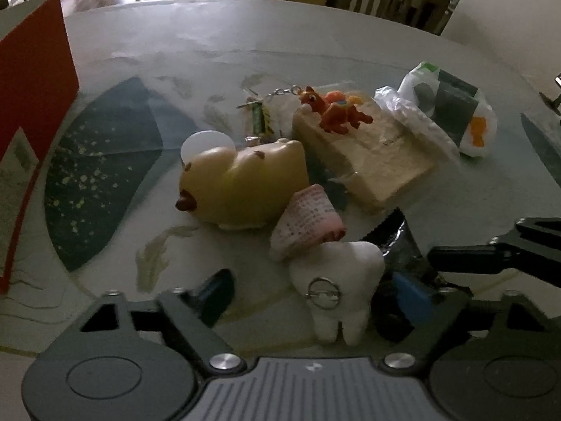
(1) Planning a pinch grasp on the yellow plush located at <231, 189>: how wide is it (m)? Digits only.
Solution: 0.043
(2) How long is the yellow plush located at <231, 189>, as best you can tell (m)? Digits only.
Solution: 0.073
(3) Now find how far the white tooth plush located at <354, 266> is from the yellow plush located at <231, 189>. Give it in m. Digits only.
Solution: 0.074
